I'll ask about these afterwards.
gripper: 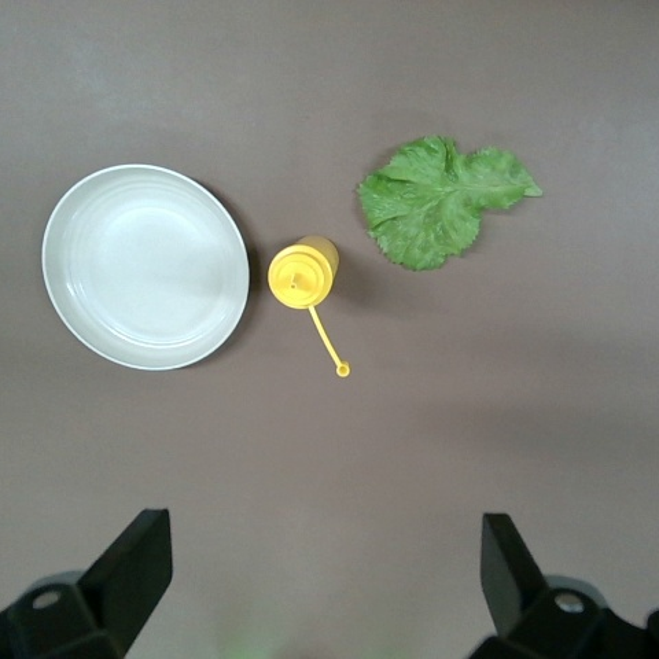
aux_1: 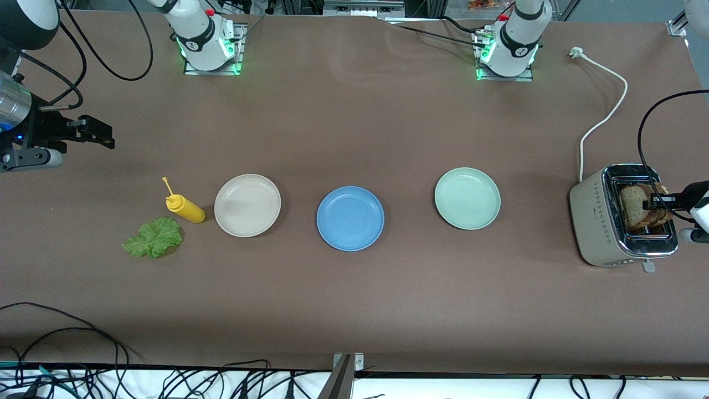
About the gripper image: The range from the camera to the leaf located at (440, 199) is 507 mm.
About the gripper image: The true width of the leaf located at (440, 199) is 144 mm.
